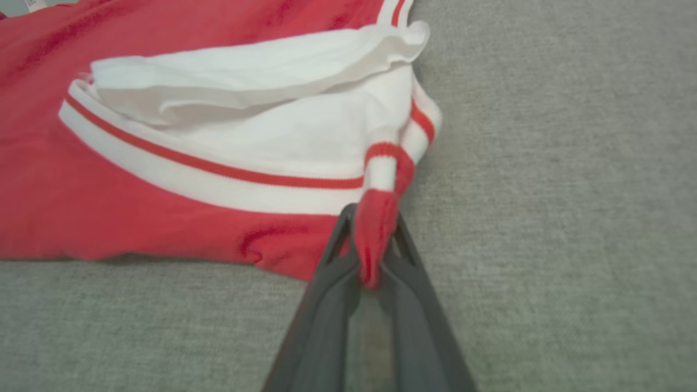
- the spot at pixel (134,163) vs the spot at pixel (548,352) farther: the spot at pixel (134,163)
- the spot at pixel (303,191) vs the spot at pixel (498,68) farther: the spot at pixel (498,68)
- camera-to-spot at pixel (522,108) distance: 11.9 cm
